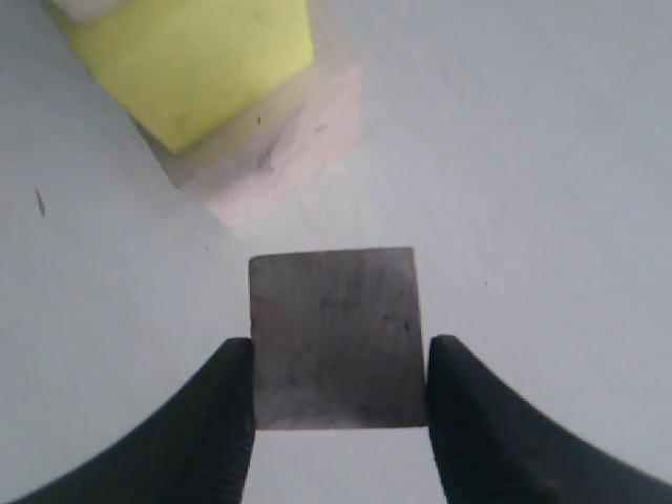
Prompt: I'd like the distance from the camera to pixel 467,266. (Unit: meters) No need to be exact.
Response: About 0.25 m.

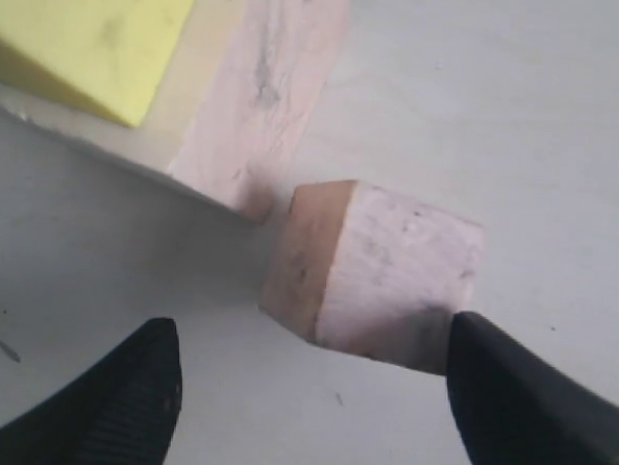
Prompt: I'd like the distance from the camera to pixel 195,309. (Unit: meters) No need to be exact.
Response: About 0.17 m.

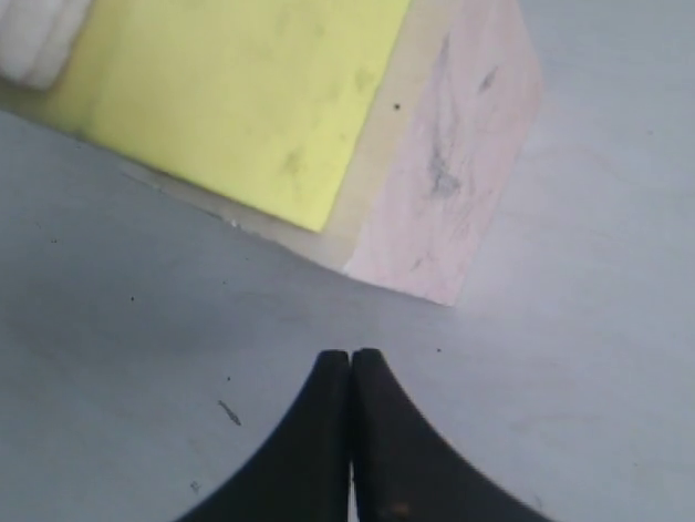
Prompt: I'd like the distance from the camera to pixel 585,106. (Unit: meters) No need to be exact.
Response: About 0.17 m.

